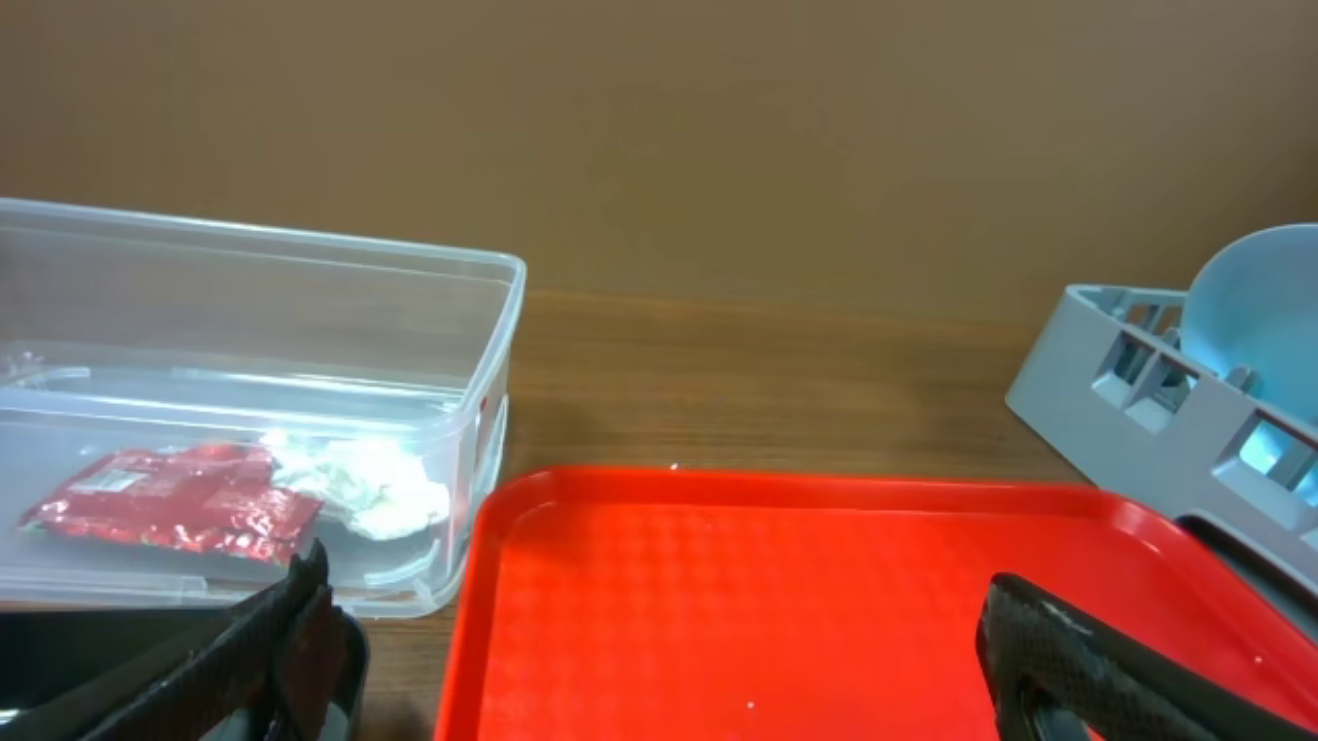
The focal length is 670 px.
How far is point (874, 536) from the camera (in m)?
0.372
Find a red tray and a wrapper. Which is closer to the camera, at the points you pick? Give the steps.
Red tray: at (824, 600), depth ≈ 32.7 cm
Wrapper: at (176, 501), depth ≈ 28.7 cm
Depths: 28.7 < 32.7
Closer to the camera: wrapper
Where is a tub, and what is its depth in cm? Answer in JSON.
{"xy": [270, 237], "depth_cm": 37.7}
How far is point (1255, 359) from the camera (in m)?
0.396
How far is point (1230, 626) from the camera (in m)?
0.346
